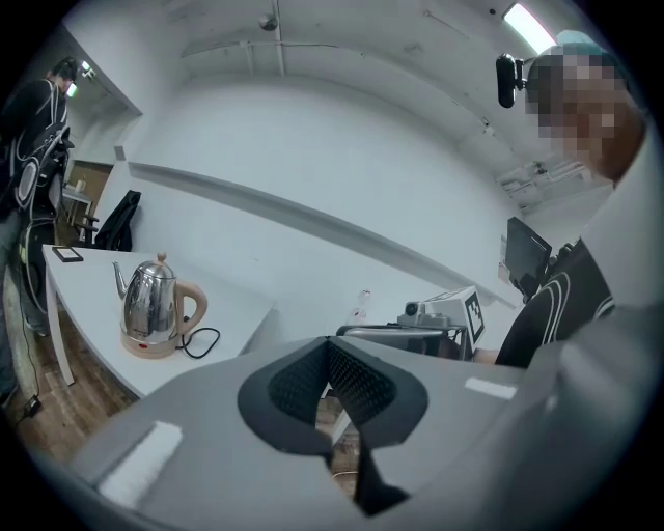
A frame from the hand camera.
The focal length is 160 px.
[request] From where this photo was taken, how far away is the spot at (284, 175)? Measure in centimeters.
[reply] Roughly 108.1 cm.
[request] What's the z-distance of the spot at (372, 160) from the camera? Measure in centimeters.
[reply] The camera is 117.1 cm from the spot at (372, 160).
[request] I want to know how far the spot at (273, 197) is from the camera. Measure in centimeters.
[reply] Roughly 110.8 cm from the viewpoint.
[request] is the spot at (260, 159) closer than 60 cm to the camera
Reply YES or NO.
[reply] NO.
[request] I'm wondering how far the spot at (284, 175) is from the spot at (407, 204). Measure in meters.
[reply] Approximately 1.011 m.
